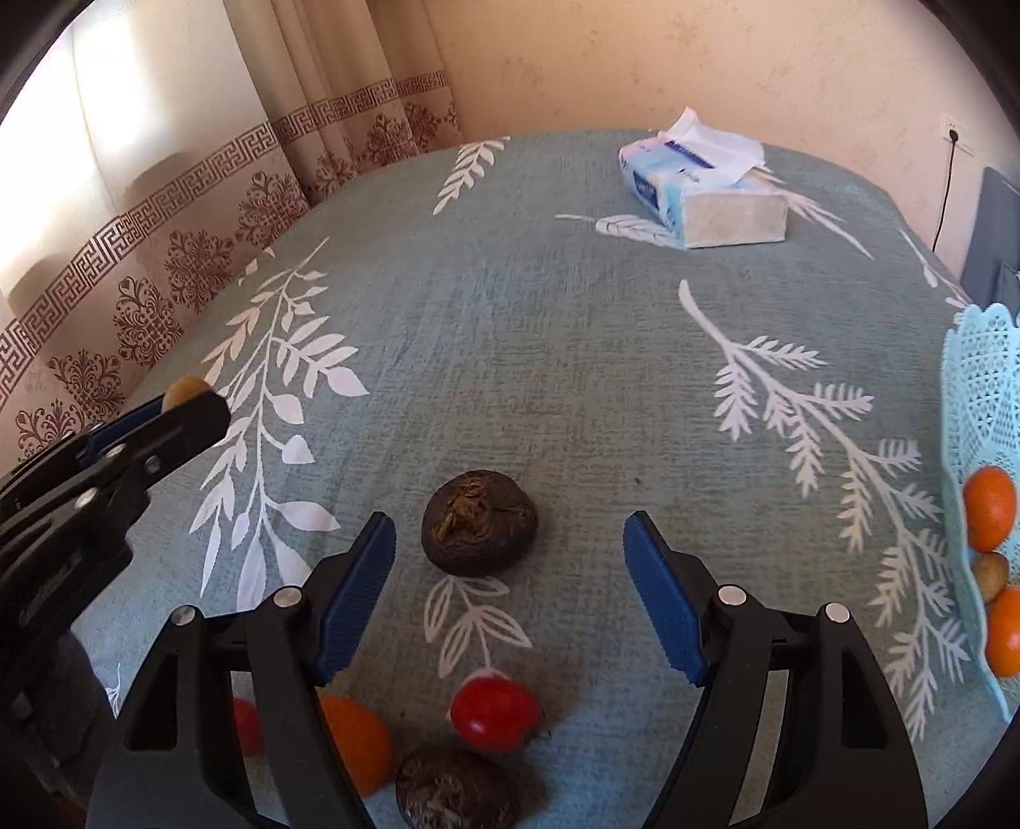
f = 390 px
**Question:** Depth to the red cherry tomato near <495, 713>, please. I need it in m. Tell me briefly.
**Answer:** Estimated at 0.089 m.

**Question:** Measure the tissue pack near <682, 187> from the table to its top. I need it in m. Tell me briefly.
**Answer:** It's 0.048 m tall.

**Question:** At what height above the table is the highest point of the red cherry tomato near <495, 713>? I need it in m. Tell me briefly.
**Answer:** It reaches 0.022 m.

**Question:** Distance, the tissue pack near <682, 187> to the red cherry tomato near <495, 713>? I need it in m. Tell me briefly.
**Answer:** Around 0.278 m, point to point.

